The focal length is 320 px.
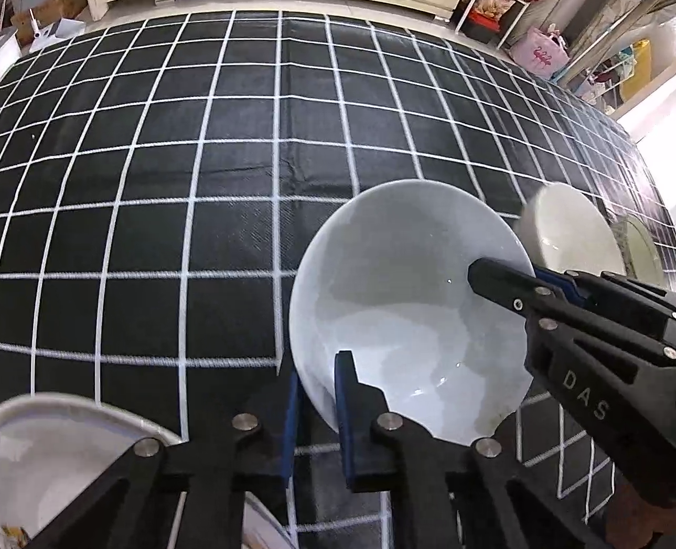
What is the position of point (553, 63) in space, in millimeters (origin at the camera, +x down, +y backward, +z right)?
(-1141, -1168, 1204)

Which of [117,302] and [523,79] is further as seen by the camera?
[523,79]

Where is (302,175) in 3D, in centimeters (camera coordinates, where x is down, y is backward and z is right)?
(-6.3, -19.7, -2.2)

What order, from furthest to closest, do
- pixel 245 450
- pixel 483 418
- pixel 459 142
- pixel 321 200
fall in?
pixel 459 142, pixel 321 200, pixel 483 418, pixel 245 450

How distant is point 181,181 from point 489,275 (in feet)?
0.59

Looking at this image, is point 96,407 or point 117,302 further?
point 117,302

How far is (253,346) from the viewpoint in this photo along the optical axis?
157 millimetres

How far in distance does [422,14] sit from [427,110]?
61.81 inches

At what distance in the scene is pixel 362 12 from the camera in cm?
106.8

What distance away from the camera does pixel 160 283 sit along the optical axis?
0.15 metres

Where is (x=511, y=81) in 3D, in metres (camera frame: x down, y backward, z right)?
(-0.253, -0.324, 0.234)

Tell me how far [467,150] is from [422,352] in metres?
0.18

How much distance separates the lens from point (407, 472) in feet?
0.19

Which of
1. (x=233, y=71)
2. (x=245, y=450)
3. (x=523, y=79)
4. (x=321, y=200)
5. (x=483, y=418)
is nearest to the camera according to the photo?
(x=245, y=450)

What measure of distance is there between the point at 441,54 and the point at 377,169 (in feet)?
0.75

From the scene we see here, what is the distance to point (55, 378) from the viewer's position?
12.0cm

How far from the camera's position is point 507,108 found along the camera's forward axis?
293 mm

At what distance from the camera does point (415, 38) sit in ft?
0.98

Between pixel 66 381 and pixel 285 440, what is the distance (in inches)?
5.71

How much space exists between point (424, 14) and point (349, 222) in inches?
69.57

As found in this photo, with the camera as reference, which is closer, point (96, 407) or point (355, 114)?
point (96, 407)

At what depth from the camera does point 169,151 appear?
0.592 feet

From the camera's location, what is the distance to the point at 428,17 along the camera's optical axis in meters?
1.21
